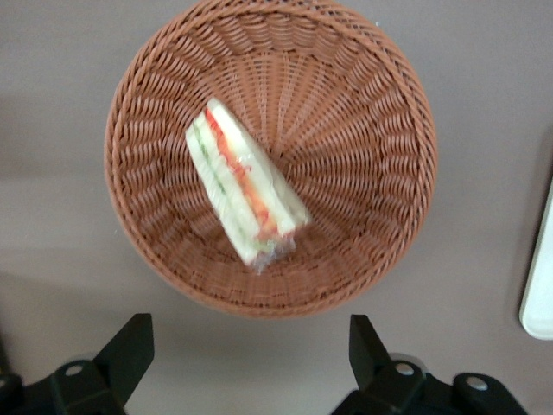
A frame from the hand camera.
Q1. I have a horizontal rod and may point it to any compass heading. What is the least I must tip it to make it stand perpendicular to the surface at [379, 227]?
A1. 29°

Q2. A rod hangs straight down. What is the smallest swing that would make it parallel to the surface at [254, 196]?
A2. 46°

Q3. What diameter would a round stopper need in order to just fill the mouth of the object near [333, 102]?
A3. 0.27 meters

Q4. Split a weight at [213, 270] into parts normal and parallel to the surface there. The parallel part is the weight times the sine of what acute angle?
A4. 56°

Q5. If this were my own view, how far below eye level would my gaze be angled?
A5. 72°

